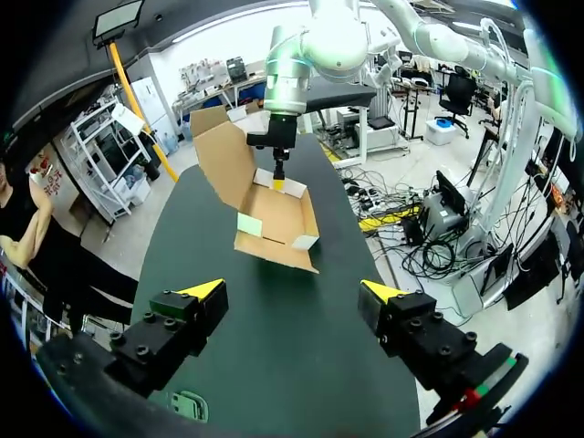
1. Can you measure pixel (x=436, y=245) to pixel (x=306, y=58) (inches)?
47.4 inches
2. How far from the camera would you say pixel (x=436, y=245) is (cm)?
95.5 centimeters
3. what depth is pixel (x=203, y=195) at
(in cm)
65.3 centimeters
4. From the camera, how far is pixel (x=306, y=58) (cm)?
30.8 centimeters
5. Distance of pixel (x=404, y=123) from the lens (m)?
1.794 meters
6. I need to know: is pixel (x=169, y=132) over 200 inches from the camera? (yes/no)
No
